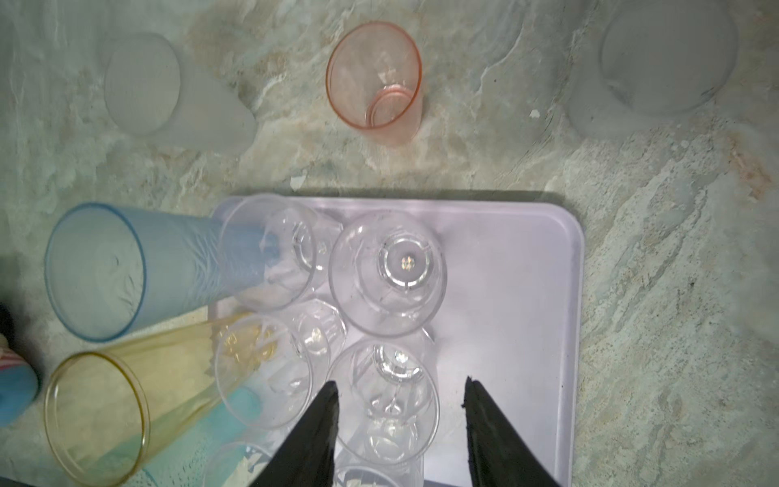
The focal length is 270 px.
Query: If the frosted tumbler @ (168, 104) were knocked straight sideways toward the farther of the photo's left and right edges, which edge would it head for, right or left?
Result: right
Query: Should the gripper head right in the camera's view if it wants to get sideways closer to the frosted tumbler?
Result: no
